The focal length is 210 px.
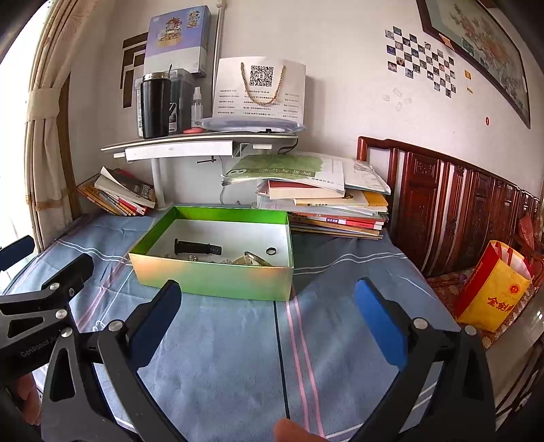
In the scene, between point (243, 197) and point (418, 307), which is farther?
point (243, 197)

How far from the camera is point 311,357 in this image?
0.751ft

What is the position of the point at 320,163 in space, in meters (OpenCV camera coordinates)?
(0.125, -0.139, 0.484)

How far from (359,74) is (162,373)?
2.944 feet

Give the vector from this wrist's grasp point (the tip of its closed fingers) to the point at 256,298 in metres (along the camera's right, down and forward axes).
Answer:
(-0.021, 0.088, 0.192)

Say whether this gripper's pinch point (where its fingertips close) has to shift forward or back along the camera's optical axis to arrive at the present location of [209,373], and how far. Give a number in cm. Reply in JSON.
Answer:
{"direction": "forward", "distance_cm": 7.2}

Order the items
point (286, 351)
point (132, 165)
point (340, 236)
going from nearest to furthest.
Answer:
1. point (286, 351)
2. point (340, 236)
3. point (132, 165)

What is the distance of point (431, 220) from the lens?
0.726 metres

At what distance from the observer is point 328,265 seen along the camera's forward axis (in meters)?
0.400

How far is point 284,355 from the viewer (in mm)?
234

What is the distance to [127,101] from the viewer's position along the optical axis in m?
0.535

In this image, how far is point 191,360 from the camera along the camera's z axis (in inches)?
8.43

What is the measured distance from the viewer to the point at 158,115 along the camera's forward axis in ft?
1.240

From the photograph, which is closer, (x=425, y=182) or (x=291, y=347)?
(x=291, y=347)

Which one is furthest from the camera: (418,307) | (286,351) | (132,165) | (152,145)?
(132,165)

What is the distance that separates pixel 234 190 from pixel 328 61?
22.05 inches

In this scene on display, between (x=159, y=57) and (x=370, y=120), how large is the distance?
721mm

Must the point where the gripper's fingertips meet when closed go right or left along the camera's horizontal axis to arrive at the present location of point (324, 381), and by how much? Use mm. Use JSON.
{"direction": "right", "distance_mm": 67}

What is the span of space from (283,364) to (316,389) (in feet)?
0.181

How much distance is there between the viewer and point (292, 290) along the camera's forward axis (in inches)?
13.67

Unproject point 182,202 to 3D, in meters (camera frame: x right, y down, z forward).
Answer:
(-0.315, -0.069, 0.720)

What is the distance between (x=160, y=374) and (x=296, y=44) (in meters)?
0.861

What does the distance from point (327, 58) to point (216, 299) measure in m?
0.747

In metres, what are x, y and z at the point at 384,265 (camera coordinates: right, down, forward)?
(0.252, 0.097, 0.402)

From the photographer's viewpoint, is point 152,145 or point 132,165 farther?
point 132,165

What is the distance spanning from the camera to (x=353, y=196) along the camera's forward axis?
471 millimetres

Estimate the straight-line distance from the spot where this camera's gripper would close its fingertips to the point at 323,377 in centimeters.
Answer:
18.5
